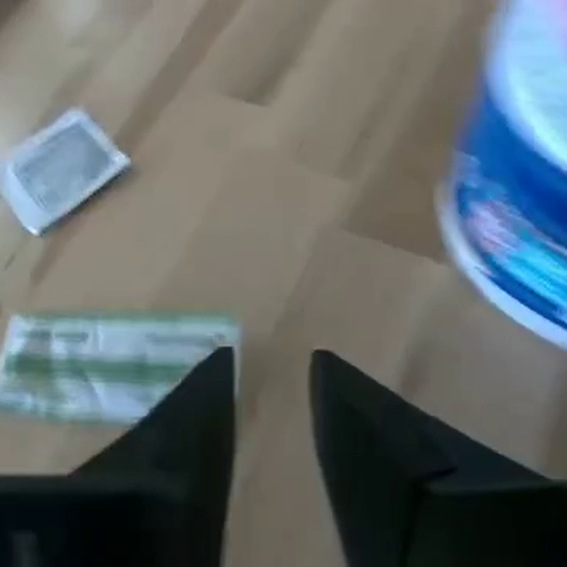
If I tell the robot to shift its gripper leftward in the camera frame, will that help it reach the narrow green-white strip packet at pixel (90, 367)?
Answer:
Yes
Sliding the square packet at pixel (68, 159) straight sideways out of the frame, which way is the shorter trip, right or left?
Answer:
Left
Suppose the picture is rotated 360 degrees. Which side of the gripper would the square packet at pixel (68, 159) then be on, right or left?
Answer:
Left
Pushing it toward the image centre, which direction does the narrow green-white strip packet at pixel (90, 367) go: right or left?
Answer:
Right
